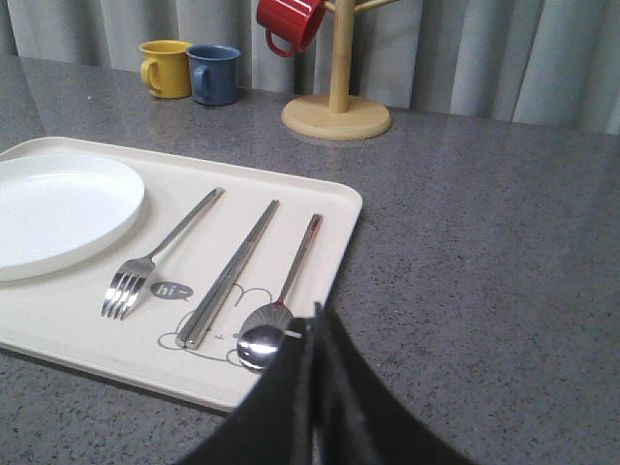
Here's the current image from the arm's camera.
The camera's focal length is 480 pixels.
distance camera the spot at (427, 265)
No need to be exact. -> 39cm
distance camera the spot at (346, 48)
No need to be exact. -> 60cm
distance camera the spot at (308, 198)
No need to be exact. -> 47cm
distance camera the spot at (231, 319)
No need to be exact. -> 33cm
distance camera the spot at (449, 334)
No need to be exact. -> 32cm
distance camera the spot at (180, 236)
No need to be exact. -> 40cm
